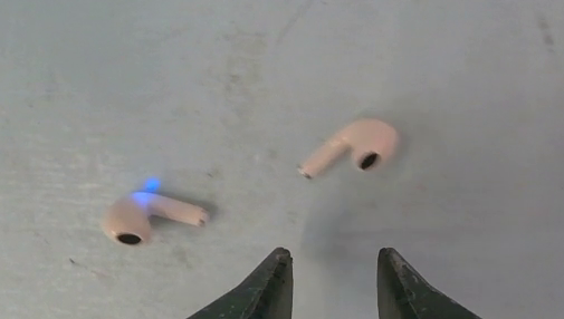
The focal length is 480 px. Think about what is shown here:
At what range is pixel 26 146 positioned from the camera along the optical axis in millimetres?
161

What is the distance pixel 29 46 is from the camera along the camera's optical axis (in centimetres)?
15.6

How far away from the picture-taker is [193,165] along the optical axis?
6.23 inches

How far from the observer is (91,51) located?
0.15m

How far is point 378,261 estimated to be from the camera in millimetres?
156

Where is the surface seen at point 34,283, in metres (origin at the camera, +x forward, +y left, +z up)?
(0.170, 0.084, -0.043)

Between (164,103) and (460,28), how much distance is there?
0.09 m

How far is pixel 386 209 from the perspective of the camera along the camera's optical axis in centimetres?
15.6

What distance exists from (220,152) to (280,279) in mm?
47

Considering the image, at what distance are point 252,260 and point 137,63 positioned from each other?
0.07 metres

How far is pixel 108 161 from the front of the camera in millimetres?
160

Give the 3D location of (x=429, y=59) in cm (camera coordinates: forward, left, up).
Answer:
(14.6, -4.5, 3.1)

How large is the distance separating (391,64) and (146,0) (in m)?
0.07

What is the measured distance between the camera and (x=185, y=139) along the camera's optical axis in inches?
6.18

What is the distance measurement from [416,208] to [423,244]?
13 mm

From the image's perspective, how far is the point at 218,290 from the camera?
166mm

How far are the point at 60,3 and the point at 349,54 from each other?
0.283ft

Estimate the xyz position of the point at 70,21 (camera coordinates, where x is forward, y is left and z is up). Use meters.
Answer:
(0.153, 0.062, 0.040)
